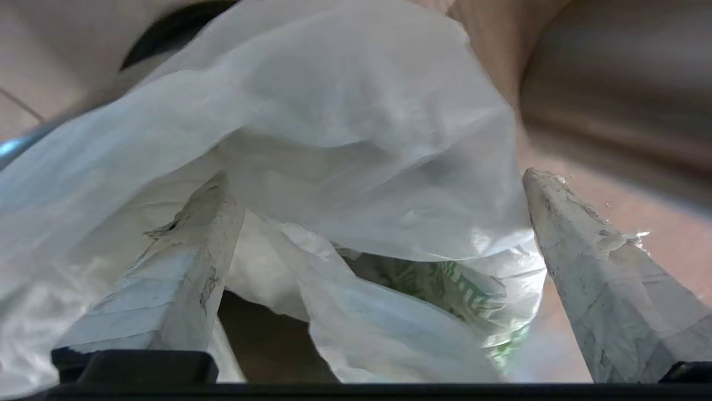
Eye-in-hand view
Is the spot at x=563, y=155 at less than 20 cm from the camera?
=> no
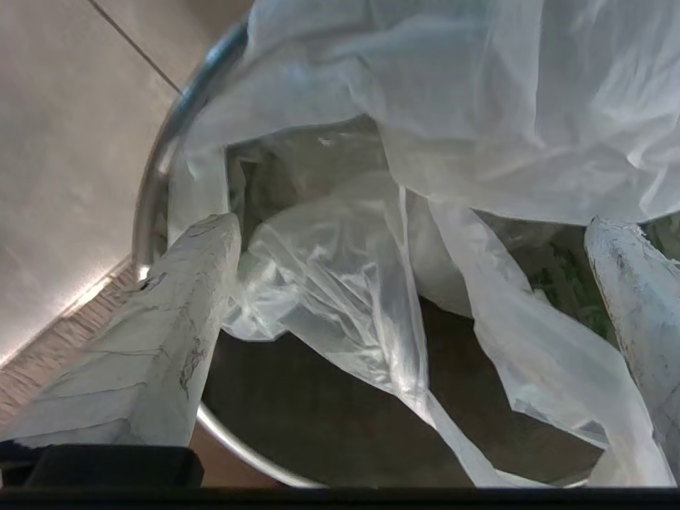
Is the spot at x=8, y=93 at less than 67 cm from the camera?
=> yes
